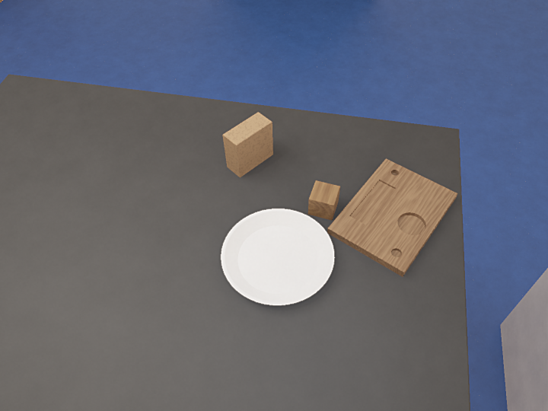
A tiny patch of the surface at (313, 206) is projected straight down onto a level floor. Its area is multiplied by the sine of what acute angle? 0°
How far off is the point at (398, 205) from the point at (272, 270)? 21.5 centimeters
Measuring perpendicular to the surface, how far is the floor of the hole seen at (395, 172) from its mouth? 0.7 centimeters
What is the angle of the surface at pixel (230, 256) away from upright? 56°
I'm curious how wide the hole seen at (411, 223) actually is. 4.1 centimeters
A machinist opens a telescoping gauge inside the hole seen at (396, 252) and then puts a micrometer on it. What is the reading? 1.5 centimeters
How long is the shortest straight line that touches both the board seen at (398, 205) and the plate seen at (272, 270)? 0.8 centimeters
